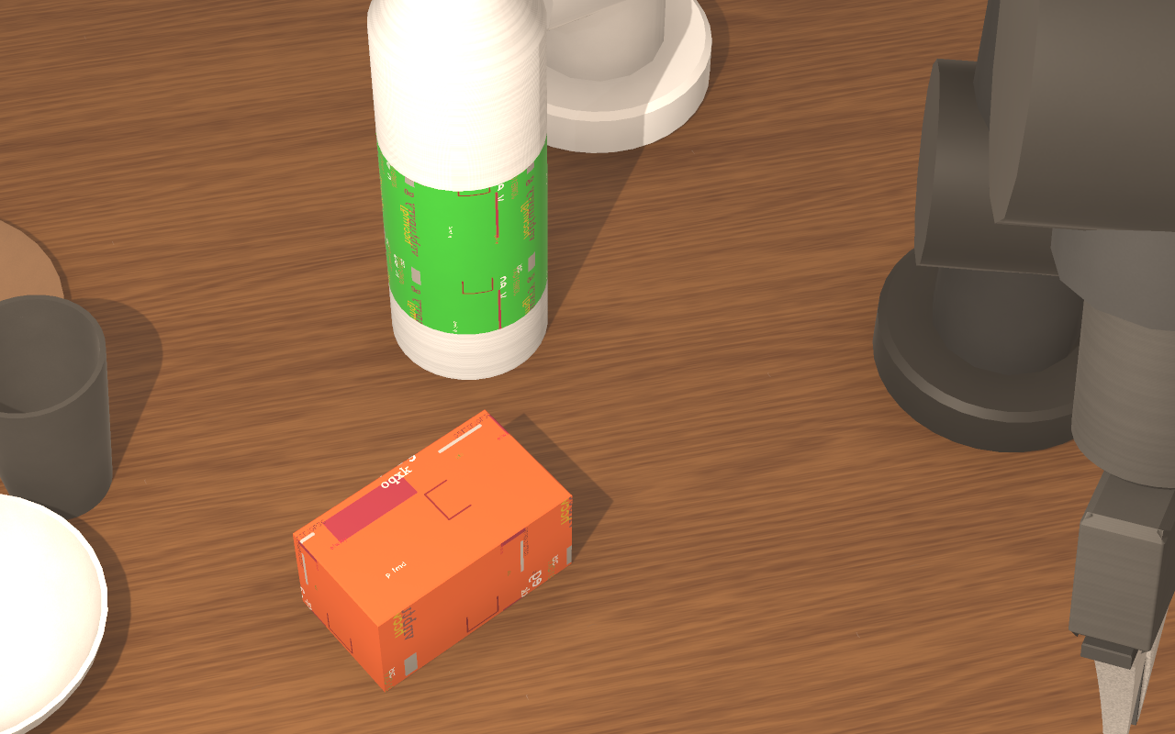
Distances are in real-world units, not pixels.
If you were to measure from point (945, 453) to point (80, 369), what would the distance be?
1.521ft

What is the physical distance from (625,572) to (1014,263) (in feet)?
0.839

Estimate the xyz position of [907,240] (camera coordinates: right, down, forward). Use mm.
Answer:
(186, -73, 1403)

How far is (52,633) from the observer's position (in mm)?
1225

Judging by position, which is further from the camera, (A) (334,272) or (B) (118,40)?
(B) (118,40)

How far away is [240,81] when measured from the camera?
1478 millimetres

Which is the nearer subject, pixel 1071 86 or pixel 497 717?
pixel 1071 86

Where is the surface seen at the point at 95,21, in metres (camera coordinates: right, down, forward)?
(-0.308, -0.216, 1.508)

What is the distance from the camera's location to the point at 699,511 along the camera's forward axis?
1.284m

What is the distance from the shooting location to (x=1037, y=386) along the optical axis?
129.4 cm

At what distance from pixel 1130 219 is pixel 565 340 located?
68.2cm

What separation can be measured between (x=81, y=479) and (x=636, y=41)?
41.8cm

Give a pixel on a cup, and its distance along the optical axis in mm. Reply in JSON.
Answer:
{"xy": [42, 376], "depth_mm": 1271}

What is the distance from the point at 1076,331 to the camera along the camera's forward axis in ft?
4.260

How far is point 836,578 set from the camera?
49.55 inches

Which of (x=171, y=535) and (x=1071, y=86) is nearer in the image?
(x=1071, y=86)

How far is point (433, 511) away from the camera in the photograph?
120.5cm

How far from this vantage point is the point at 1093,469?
1.304 meters
